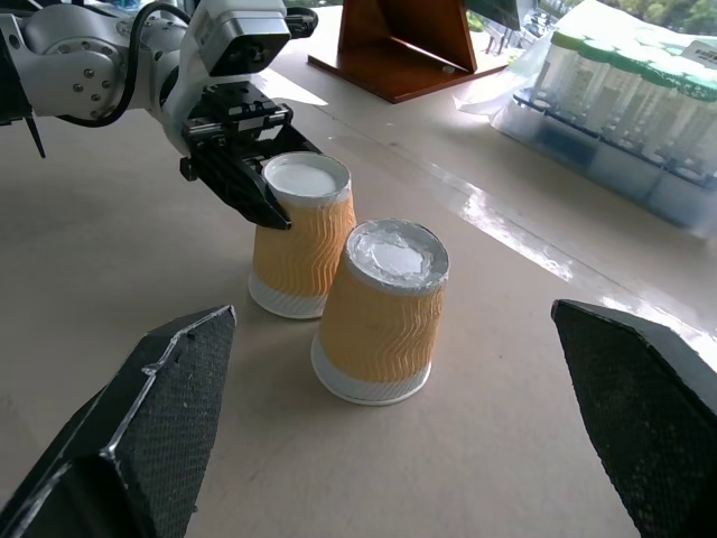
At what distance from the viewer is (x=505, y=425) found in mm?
251

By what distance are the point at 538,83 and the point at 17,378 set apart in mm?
566

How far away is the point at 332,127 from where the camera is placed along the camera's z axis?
506mm

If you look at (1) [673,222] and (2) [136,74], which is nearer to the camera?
(2) [136,74]

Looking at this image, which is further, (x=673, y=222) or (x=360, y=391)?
(x=673, y=222)

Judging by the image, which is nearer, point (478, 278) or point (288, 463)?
point (288, 463)

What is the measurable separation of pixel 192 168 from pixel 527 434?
0.831 ft

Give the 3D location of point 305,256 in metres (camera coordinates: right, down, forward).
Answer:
(-0.028, -0.007, 0.268)

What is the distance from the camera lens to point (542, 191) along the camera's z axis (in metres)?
0.471

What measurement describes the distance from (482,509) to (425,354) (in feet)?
0.267

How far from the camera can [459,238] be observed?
38.4 centimetres

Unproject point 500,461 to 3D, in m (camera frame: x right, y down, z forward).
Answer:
(0.079, 0.104, 0.234)

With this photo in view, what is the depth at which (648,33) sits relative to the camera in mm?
486

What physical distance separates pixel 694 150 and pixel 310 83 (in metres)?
0.446

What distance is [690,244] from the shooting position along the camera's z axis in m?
0.442

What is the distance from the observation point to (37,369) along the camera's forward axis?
0.239 m

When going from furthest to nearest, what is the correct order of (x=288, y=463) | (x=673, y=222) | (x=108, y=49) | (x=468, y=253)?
(x=673, y=222) > (x=468, y=253) > (x=108, y=49) > (x=288, y=463)

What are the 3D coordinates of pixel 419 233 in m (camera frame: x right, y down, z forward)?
(0.037, -0.019, 0.244)

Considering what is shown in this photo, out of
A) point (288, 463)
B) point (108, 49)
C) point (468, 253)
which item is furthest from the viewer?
point (468, 253)

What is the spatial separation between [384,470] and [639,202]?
436 millimetres

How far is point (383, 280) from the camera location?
216 mm

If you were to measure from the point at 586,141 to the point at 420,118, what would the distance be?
197 millimetres

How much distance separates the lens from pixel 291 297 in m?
0.283
